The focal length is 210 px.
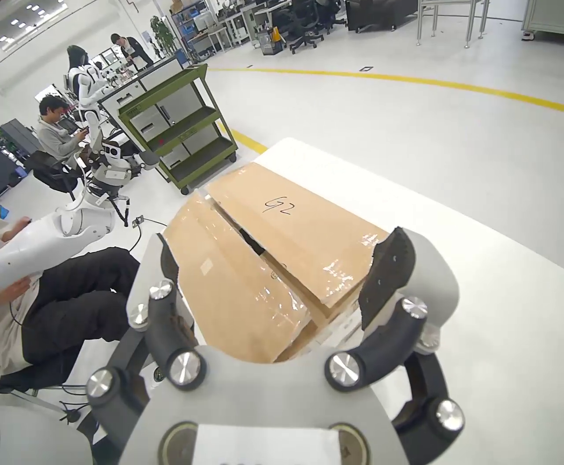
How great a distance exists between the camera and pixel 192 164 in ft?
6.18

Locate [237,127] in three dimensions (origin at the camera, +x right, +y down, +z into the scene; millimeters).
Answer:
(-403, -1129, 2452)

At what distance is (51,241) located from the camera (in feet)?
1.51

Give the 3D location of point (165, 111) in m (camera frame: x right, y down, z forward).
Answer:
(-0.899, -0.951, 1.743)

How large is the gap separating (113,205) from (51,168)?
269.9 centimetres

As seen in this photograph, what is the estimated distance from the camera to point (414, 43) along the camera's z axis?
2.31 metres

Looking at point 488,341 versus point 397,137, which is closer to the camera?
point 488,341

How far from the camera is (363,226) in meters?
0.26

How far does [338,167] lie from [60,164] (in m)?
3.13

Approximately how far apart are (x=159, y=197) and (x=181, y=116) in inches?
31.29

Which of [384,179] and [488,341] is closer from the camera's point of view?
[488,341]

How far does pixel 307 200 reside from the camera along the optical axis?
1.033 ft

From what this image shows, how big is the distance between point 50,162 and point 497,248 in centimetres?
351.0

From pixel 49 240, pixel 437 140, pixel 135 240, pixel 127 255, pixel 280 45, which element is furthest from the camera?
pixel 280 45

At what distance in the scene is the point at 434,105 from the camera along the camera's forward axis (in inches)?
59.48

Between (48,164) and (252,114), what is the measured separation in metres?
2.37

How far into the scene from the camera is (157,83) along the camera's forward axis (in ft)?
5.41

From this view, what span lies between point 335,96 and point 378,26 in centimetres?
240.2

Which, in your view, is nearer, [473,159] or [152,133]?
[473,159]

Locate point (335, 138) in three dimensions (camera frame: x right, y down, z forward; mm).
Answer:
(512, -695, 1687)

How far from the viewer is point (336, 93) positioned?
2.17 m

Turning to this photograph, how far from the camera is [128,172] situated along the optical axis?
494 millimetres

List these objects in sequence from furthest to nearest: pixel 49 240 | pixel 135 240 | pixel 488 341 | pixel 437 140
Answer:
pixel 135 240 → pixel 437 140 → pixel 49 240 → pixel 488 341
